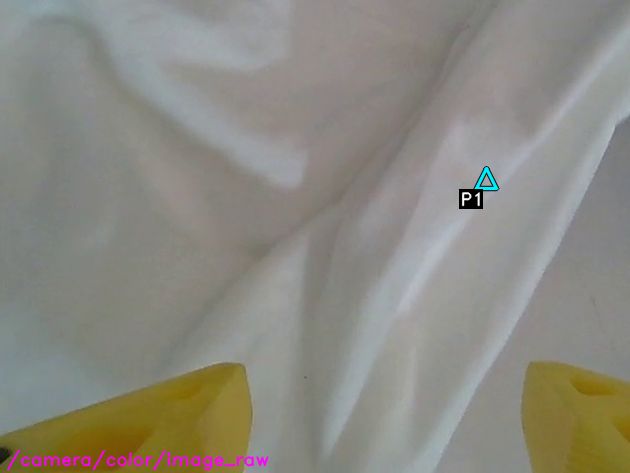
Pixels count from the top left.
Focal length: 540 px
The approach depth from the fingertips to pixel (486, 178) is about ten centimetres.
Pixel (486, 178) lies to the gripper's right.
